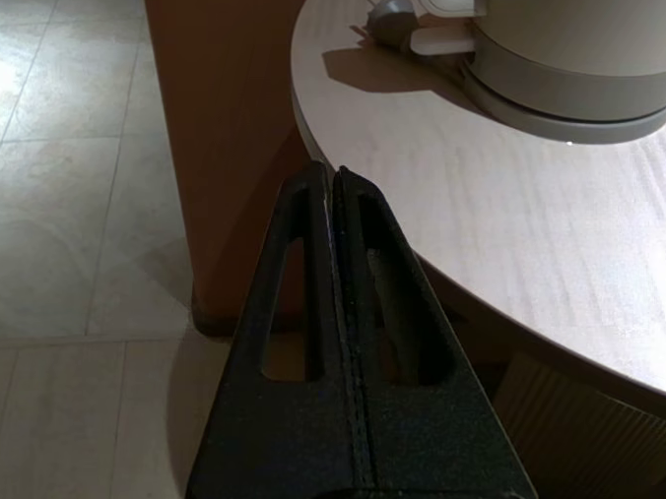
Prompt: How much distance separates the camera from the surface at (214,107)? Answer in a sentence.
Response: Measured from the camera, the surface at (214,107) is 85.9cm away.

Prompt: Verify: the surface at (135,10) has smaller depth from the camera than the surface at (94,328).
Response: no

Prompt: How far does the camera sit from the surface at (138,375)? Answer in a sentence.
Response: Looking through the camera, the surface at (138,375) is about 117.2cm away.

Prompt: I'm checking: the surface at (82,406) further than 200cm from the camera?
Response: no

